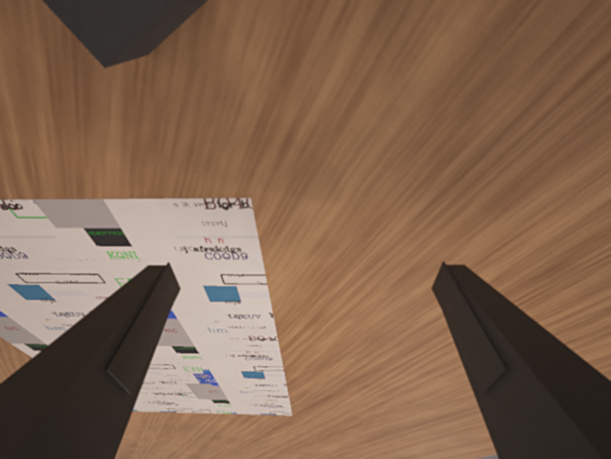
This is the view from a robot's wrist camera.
How far is pixel (467, 426) from where the picture was taken? I need it in centimeters. A rough figure will do. Number only. -> 31
Compute the depth of pixel (292, 270) in camera coordinates. I need it in centimeters. A rough figure will do. Number only. -> 14
Which one's further back, pixel (538, 191) or pixel (465, 355)? -> pixel (538, 191)
